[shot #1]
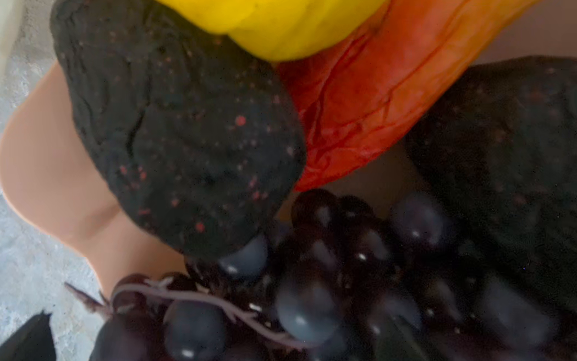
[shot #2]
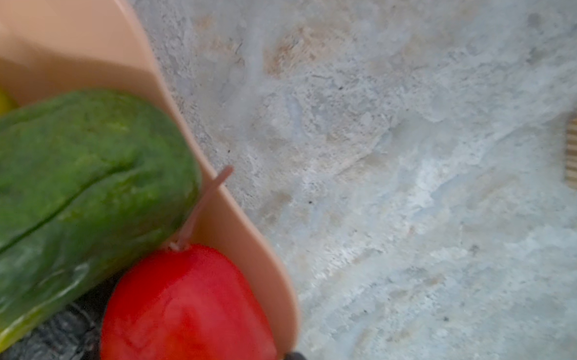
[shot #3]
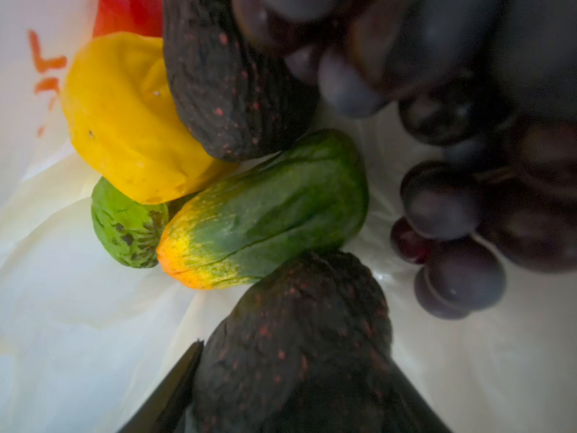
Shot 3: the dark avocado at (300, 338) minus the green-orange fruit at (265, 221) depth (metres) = -0.03
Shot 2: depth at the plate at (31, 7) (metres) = 0.07
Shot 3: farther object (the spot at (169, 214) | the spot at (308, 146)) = spot at (169, 214)
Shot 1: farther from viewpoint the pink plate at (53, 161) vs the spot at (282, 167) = pink plate at (53, 161)
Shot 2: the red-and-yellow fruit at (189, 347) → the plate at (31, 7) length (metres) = 0.09
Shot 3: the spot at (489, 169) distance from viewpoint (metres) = 0.06
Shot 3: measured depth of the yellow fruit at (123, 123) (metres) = 0.09
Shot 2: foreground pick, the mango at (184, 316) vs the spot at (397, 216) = mango at (184, 316)
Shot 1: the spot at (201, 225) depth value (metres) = 0.08
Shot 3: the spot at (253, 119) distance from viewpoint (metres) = 0.07
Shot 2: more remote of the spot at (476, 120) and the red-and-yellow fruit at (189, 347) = spot at (476, 120)
